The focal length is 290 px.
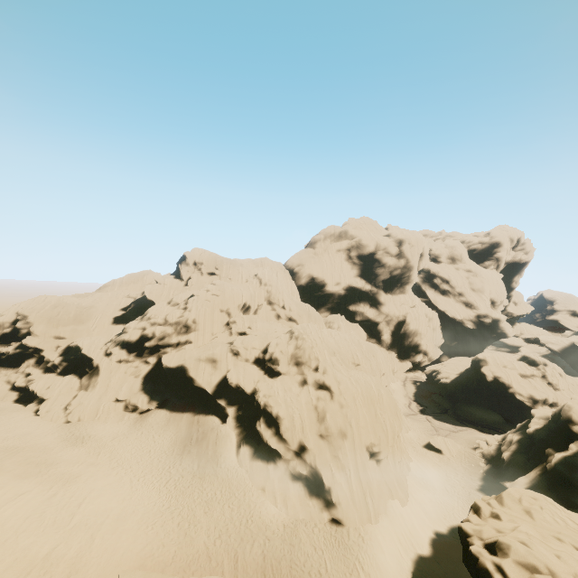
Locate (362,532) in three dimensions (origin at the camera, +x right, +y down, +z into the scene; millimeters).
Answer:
(5754, 19028, 22594)

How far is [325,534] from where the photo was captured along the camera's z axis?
22516mm

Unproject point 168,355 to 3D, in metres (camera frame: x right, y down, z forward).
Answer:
(-18.93, 10.42, 45.38)

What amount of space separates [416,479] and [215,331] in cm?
3530

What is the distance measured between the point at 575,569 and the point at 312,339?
30.7m

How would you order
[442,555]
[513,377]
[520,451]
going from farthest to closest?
[513,377] → [520,451] → [442,555]

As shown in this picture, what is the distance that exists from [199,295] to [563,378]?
6358 centimetres

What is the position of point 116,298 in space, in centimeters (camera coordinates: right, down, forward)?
(-3740, 205, 6250)

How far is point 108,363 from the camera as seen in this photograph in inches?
1778

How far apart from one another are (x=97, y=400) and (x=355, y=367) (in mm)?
38677

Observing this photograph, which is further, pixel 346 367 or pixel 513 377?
pixel 513 377

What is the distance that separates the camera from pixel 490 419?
156ft

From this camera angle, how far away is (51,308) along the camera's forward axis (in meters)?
54.4

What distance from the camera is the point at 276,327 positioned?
4941 cm

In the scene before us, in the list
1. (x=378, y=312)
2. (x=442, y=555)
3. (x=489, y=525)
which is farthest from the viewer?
(x=378, y=312)

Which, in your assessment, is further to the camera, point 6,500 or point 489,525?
point 6,500

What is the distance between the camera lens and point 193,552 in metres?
20.4

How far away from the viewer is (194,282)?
60.2 m

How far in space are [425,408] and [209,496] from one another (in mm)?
43900

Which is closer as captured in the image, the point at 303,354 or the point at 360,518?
the point at 360,518

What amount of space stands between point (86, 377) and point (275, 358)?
3038 cm

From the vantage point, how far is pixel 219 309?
2008 inches

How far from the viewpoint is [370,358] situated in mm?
53438
